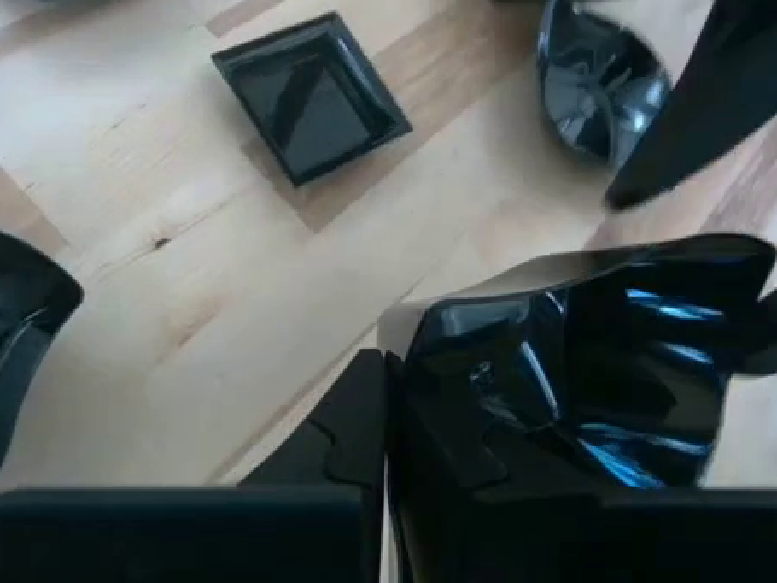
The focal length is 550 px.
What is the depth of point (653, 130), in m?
0.098
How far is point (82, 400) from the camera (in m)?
0.180
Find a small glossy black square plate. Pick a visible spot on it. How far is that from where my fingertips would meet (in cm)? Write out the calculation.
Where the fingertips would meet: pixel (385, 375), depth: about 10.9 cm
Small glossy black square plate: pixel (303, 79), depth: about 22.4 cm
Forward = object depth - fingertip depth = 22.4 - 10.9 = 11.5 cm
Right of the fingertips: about -2.2 cm
Down from the fingertips: about -10.0 cm
Distance = sqrt(forward^2 + right^2 + down^2) = sqrt(11.5^2 + (-2.2)^2 + (-10.0)^2) = 15.4 cm
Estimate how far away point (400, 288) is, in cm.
22.9
